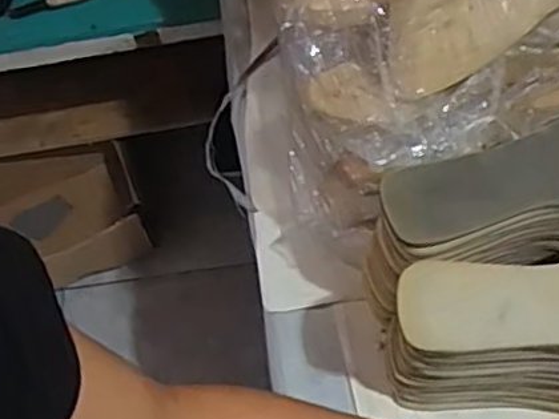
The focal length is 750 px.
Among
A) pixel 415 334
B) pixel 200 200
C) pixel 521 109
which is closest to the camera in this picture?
pixel 415 334

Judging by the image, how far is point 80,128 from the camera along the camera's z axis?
4.873ft

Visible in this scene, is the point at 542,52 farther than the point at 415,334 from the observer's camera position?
Yes

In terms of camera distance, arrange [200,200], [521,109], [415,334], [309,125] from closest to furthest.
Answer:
[415,334] → [521,109] → [309,125] → [200,200]

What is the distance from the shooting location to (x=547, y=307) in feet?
1.518

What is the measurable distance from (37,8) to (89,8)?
72 millimetres

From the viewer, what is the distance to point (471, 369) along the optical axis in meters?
0.507

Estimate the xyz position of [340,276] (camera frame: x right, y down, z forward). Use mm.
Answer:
(53, 58, 651)

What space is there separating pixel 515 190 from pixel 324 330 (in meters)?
0.225

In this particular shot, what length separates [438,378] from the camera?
1.734 feet

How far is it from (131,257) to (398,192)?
3.638ft

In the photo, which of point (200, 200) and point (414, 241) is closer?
point (414, 241)

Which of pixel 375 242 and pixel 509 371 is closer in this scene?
pixel 509 371

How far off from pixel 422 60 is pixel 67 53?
683mm

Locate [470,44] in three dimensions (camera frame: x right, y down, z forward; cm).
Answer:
(13.3, -11.5, 51.7)

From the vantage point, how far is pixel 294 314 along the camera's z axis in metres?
0.649

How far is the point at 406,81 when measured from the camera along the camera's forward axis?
535 mm

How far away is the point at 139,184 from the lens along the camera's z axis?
5.046 feet

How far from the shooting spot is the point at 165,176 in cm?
153.5

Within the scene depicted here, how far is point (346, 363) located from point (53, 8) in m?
0.696

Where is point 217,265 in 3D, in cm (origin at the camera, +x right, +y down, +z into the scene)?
(-12.5, 11.4, 154.4)

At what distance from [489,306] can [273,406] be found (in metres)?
0.151

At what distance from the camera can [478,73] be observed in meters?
0.525
